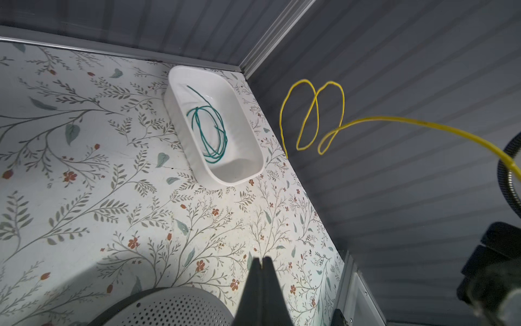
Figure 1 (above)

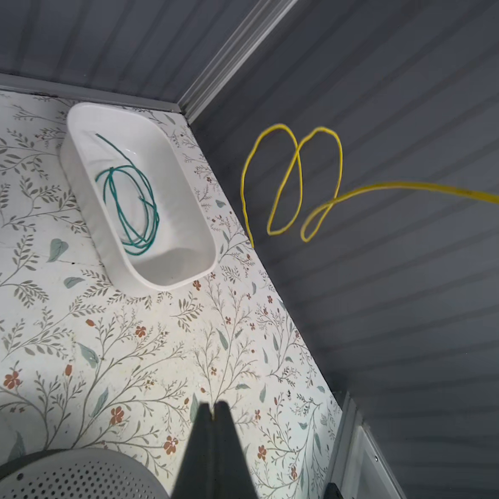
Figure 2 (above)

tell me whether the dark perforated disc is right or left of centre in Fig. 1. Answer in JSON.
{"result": "left"}

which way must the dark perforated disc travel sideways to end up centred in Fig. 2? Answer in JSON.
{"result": "right"}

